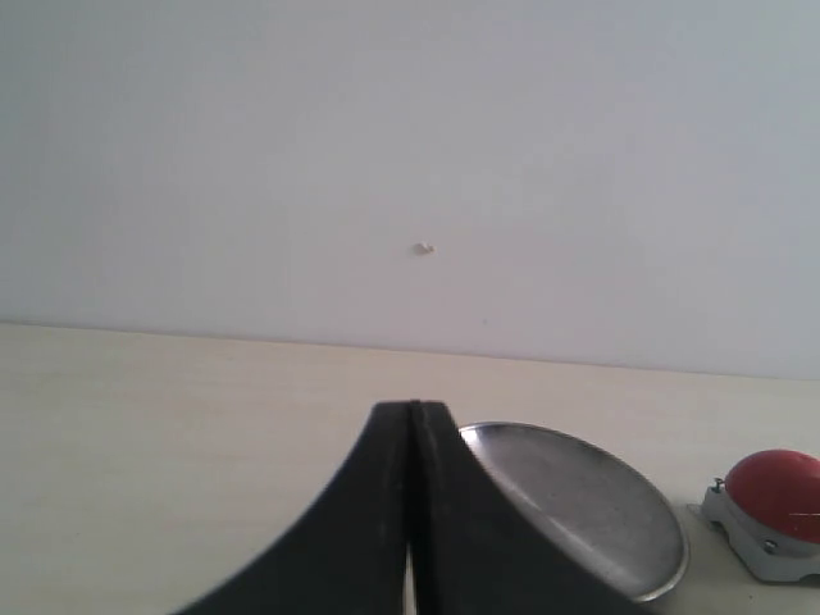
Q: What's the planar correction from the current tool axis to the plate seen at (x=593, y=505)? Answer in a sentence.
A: The alignment correction needed for the plate seen at (x=593, y=505) in the gripper's own frame is 14.7 cm right and 27.4 cm down.
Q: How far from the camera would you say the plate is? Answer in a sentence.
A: The distance between the camera and the plate comes out to 50.6 cm.
